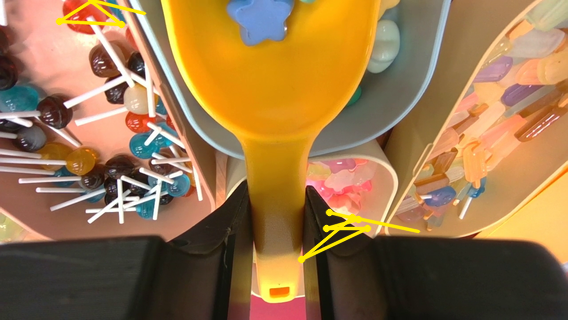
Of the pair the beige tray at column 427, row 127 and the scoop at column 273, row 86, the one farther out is the beige tray.
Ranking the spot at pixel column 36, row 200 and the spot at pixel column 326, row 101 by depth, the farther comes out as the spot at pixel column 36, row 200.
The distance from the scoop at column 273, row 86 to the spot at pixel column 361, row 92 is 7.4 centimetres.
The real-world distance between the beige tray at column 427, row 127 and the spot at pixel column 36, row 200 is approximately 21.5 centimetres.
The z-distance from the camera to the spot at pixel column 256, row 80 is 9.1 centimetres.
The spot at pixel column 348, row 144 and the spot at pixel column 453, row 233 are 16.0 centimetres apart.
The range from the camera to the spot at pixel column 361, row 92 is 14.9 centimetres.
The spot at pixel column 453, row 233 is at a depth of 23.1 centimetres.
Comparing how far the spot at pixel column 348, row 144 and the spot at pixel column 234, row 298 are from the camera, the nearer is the spot at pixel column 234, row 298.
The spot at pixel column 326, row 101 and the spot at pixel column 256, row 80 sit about 2.3 centimetres from each other.
